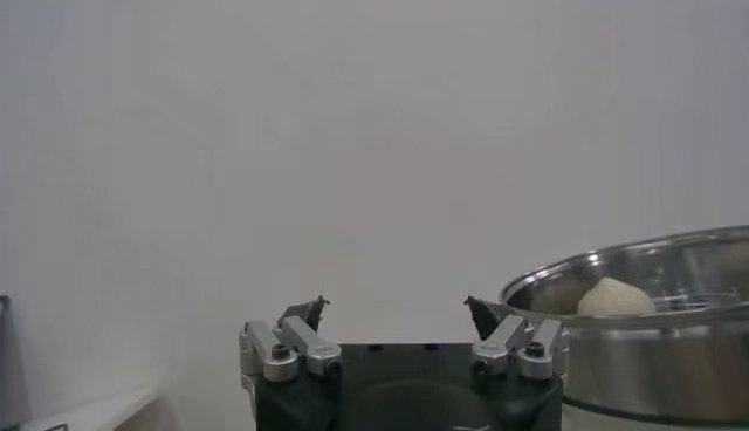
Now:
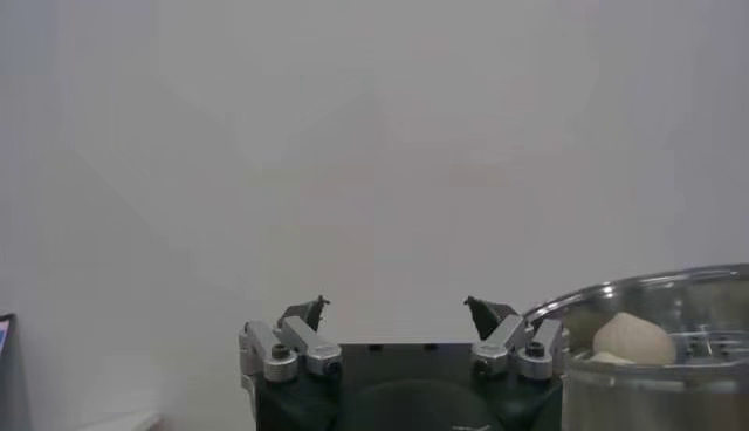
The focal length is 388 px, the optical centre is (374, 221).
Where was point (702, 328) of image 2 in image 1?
[682, 292]
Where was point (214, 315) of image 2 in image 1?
[208, 294]
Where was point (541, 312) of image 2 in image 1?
[529, 279]
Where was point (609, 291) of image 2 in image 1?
[594, 259]
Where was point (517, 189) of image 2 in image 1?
[507, 164]
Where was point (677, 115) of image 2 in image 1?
[663, 89]
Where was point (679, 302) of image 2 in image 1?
[661, 270]
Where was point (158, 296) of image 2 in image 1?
[151, 276]
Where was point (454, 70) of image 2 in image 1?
[444, 46]
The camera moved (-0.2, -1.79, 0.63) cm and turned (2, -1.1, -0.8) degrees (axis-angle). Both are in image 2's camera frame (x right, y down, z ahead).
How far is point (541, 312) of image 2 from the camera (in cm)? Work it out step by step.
In image 1: (529, 279)
Lens distortion: small
Without the rotation = (529, 279) rotated by (-2, 1.1, 0.8) degrees = (538, 296)
Shift in y = 296 − 312 = -16 px
Pixels from centre = 296 − 221 = 75 px
Depth = (focal length × move down − pixels from centre × move ahead) / shift = (388 × (-1.79) − 75 × 0.63) / (-16) = (-694.52 − 47.25) / (-16) = -741.77 / (-16) = 46.4 cm
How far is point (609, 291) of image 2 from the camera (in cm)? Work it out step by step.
In image 1: (594, 259)
Lens distortion: small
Without the rotation = (594, 259) rotated by (-2, 1.1, 0.8) degrees = (604, 276)
Shift in y = 276 − 291 = -15 px
Pixels from centre = 276 − 221 = 55 px
Depth = (focal length × move down − pixels from centre × move ahead) / shift = (388 × (-1.79) − 55 × 0.63) / (-15) = (-694.52 − 34.65) / (-15) = -729.17 / (-15) = 48.6 cm
